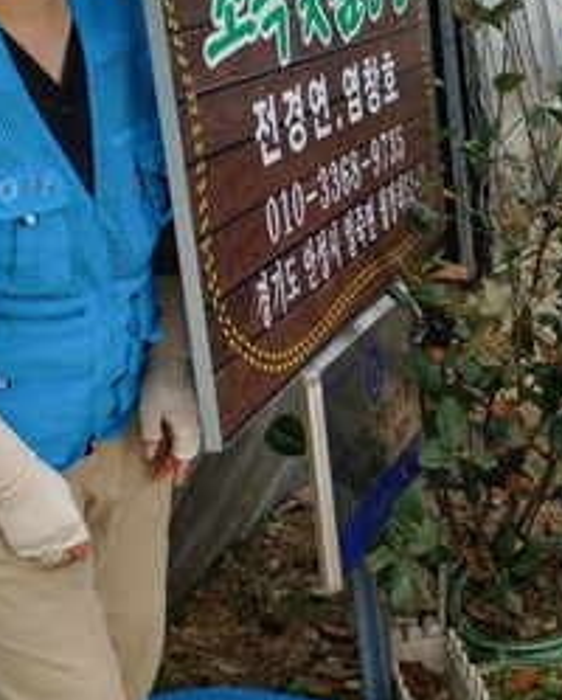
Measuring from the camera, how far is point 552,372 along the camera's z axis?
2.91 meters

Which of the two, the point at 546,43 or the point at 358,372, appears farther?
the point at 546,43

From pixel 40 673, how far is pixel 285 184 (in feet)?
2.61

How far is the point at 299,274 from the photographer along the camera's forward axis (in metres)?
2.15

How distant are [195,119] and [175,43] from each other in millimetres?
112

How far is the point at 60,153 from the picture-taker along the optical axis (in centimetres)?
176

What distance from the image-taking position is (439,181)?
2871 mm

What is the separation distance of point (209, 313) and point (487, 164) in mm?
1299

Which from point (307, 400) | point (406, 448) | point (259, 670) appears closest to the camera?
point (307, 400)

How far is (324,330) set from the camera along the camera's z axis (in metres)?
2.26

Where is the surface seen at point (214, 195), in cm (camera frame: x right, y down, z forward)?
(-9, -22, 187)

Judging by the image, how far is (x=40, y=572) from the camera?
185 centimetres

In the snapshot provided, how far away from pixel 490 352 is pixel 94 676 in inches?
49.3

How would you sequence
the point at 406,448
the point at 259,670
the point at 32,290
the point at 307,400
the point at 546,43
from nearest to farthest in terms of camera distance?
1. the point at 32,290
2. the point at 307,400
3. the point at 406,448
4. the point at 259,670
5. the point at 546,43

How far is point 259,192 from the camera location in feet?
6.60

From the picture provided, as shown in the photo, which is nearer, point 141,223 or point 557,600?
point 141,223

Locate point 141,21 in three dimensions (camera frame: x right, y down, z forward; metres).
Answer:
(-0.21, -0.49, 1.96)

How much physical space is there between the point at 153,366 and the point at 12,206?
423mm

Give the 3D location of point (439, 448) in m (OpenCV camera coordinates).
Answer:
(0.31, 0.19, 2.63)

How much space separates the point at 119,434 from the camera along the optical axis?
79.4 inches

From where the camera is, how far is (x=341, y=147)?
2.33 m

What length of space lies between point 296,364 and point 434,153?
2.91ft

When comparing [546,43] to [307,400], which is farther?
[546,43]
